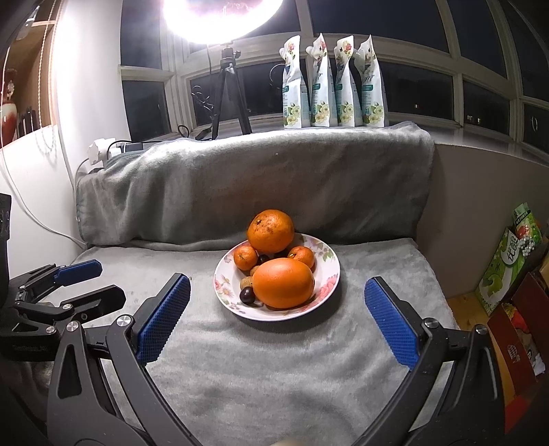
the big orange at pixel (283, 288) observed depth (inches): 8.9
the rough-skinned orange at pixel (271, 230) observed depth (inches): 11.9
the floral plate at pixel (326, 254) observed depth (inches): 12.1
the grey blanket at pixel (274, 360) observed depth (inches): 7.7
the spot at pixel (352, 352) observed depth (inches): 7.4
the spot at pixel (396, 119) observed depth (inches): 35.3
